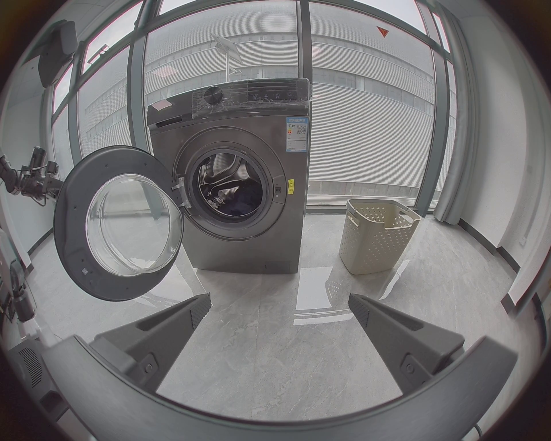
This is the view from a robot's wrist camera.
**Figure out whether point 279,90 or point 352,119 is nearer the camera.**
point 279,90

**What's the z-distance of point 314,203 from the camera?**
138.3 centimeters

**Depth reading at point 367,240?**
61.6 centimeters

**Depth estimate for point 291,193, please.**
53.3 centimeters

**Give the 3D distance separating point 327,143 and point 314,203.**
55.2 centimeters

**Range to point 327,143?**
108.6 centimeters

